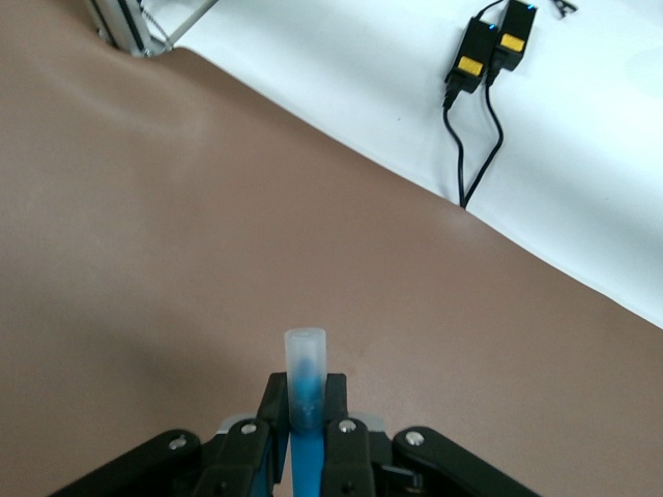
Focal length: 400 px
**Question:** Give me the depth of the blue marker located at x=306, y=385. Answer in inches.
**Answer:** 5.6 in

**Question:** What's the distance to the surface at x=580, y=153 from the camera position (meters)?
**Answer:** 0.546 m

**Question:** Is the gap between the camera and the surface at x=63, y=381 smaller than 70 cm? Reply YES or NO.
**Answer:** YES

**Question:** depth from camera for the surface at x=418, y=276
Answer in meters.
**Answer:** 0.459 m

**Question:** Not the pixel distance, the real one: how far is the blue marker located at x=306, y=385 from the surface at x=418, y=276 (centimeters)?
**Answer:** 33.6 cm

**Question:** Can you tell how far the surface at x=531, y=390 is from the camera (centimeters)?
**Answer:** 43.6 cm

